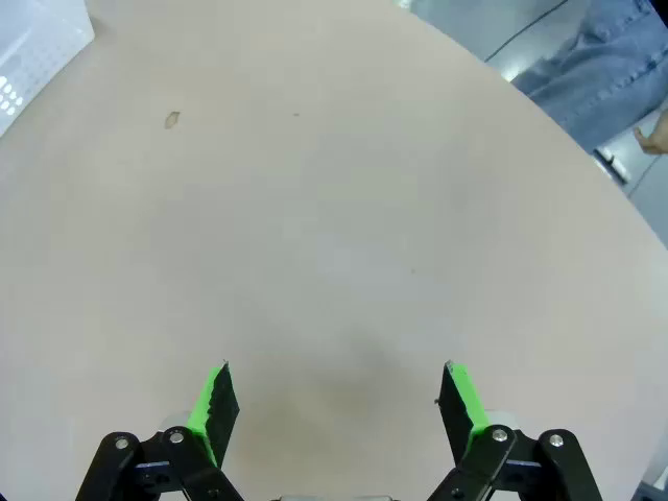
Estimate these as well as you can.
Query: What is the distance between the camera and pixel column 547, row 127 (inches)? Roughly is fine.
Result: 12 in.
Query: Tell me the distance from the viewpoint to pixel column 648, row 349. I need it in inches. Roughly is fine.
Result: 11 in.
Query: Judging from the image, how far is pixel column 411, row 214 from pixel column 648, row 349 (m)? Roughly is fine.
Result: 0.29 m.
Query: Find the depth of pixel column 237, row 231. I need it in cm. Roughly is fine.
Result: 25 cm.
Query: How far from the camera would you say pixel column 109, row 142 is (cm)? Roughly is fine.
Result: 25 cm.
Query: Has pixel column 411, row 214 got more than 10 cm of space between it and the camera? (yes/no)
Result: Yes.
